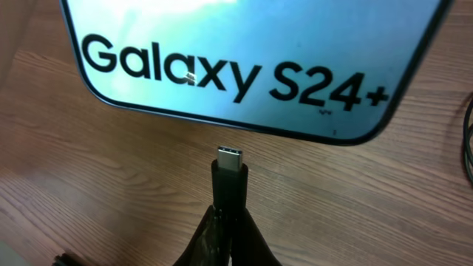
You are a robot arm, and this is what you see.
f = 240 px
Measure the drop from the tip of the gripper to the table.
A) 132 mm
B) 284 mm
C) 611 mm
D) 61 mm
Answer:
B) 284 mm
